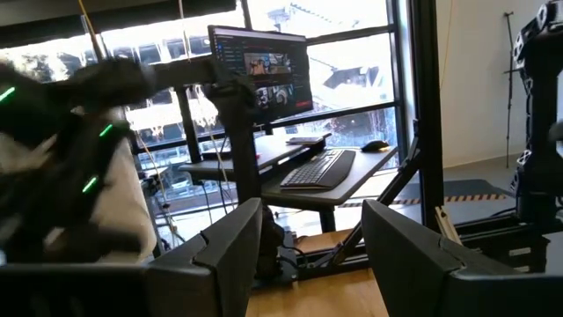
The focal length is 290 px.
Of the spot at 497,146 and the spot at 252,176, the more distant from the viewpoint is the spot at 497,146.
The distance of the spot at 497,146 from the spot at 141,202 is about 3905mm.
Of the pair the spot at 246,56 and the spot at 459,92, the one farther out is the spot at 459,92.
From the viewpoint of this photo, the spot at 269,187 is 973mm away.
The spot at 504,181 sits 2764mm from the camera.
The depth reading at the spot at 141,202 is 481mm.
